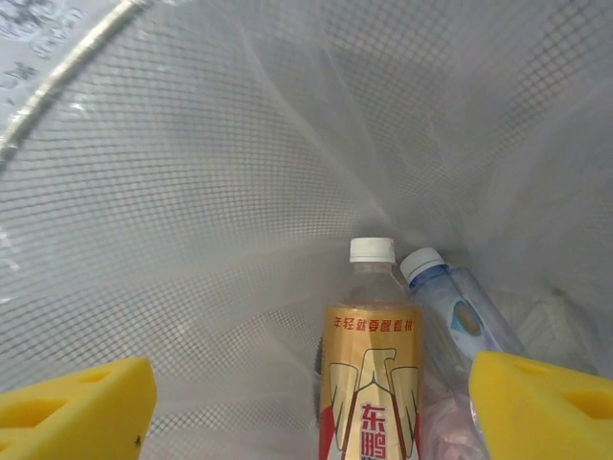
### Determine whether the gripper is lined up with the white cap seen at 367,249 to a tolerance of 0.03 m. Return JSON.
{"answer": false}

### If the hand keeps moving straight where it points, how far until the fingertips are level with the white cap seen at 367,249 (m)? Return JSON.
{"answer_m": 0.148}

